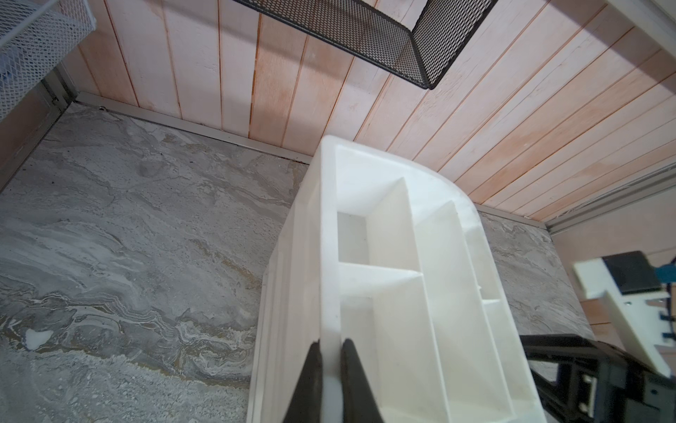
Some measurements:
[request] Report the depth value at point (203, 24).
(A) 322 mm
(B) 189 mm
[reply] A
[request] Report the depth value at point (258, 312).
(A) 322 mm
(B) 214 mm
(C) 486 mm
(D) 733 mm
[reply] A
[request] Report the depth value at point (241, 44).
(A) 162 mm
(B) 341 mm
[reply] B
[request] Report the depth value at point (102, 47).
(A) 650 mm
(B) 340 mm
[reply] B
[request] Report the depth value at point (200, 405).
(A) 54 mm
(B) 155 mm
(C) 91 mm
(D) 262 mm
[reply] D
[request] Report the depth value at point (200, 128).
(A) 424 mm
(B) 745 mm
[reply] A
[request] Guess how far point (456, 132) is from the lens.
(A) 464 mm
(B) 263 mm
[reply] A
[request] Give me the direct distance from point (456, 132) to point (200, 405).
(A) 560 mm
(B) 329 mm
[reply] A
